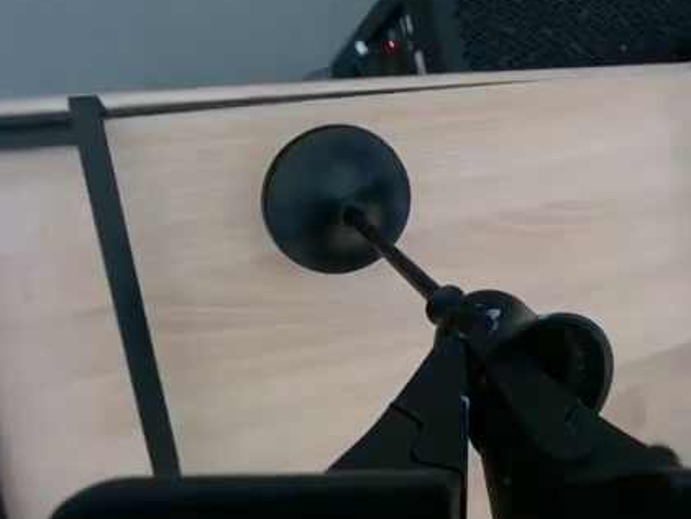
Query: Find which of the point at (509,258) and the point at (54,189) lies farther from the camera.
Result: The point at (54,189).
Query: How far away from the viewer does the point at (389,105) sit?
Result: 11.4 inches.
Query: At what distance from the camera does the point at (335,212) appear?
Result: 9.2 inches.
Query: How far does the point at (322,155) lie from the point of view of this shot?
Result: 9.1 inches.
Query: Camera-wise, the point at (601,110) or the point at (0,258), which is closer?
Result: The point at (601,110).
